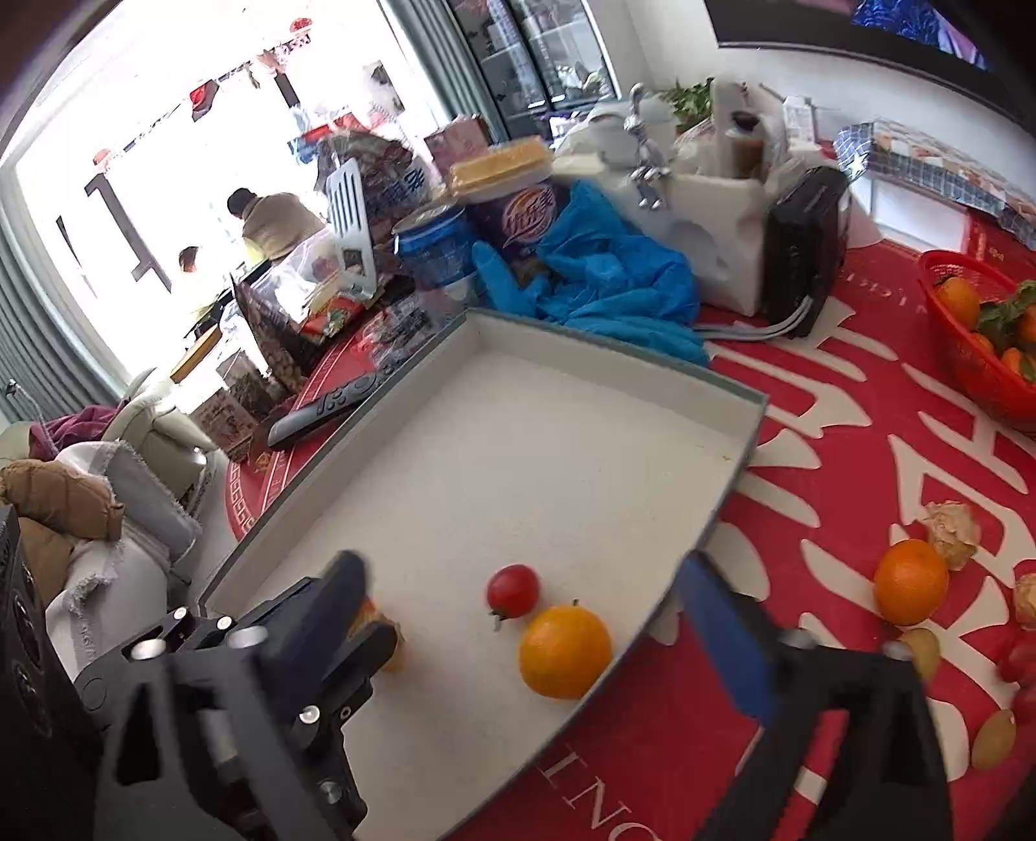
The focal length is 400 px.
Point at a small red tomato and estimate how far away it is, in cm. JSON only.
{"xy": [512, 591], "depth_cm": 15.4}
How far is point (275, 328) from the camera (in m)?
0.382
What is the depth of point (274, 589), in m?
0.214
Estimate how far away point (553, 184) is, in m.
0.252
